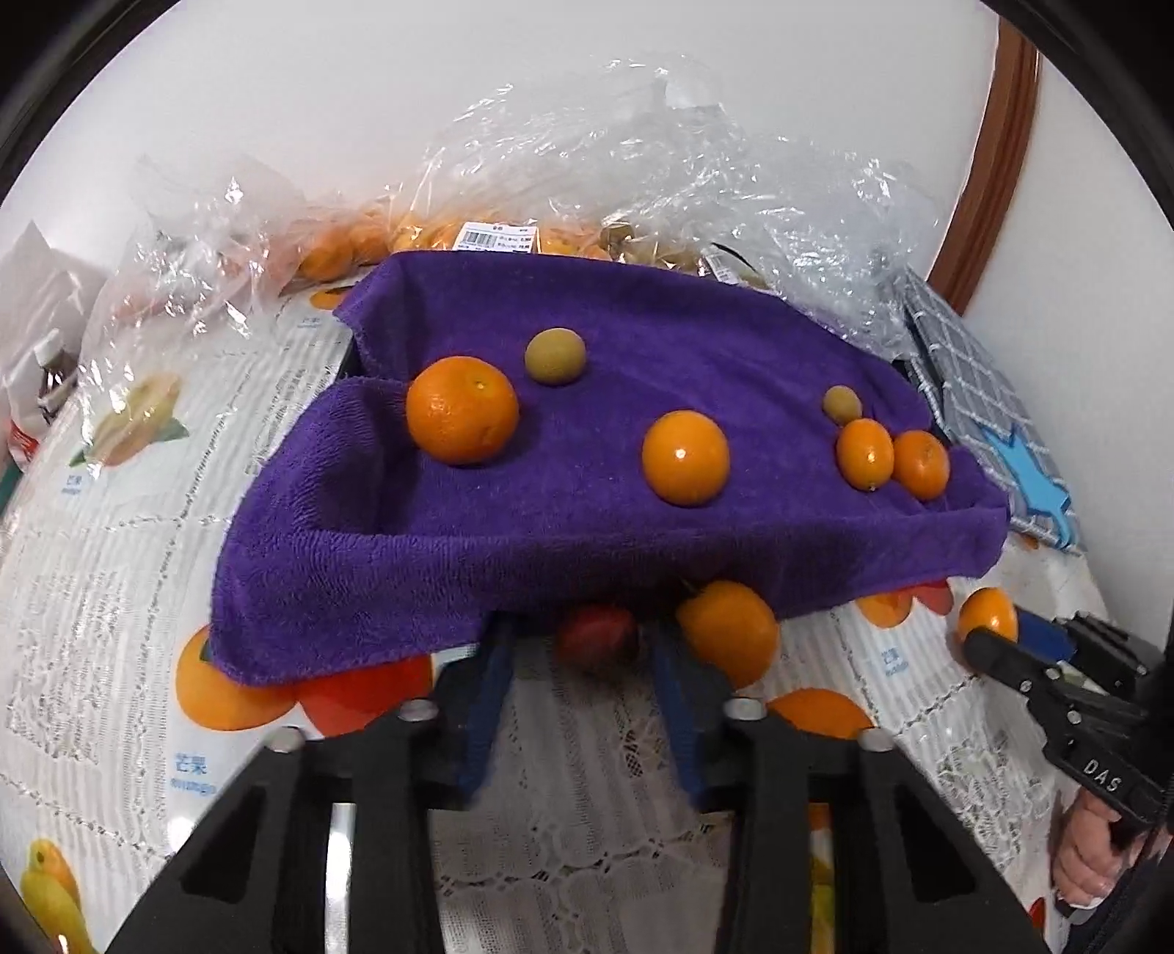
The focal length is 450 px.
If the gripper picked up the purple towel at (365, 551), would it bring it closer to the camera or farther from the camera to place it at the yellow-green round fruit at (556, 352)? farther
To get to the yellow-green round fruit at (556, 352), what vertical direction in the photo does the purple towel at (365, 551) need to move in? up
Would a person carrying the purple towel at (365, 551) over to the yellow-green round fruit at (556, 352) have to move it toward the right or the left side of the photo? right
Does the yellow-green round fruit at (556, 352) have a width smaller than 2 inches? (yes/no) yes
